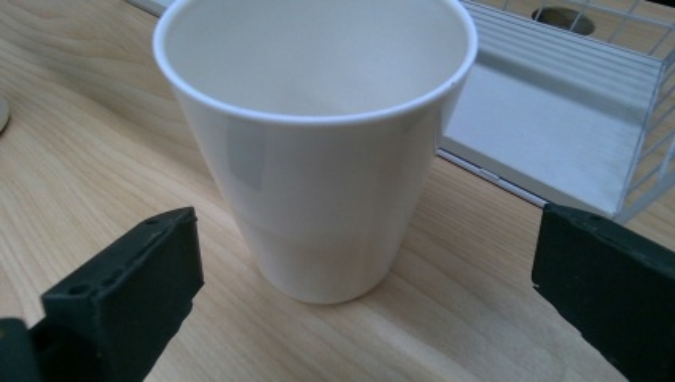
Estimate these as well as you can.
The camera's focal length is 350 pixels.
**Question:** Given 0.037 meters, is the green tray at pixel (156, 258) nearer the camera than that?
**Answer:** There isn't a green tray in this view.

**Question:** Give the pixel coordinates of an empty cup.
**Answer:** (319, 144)

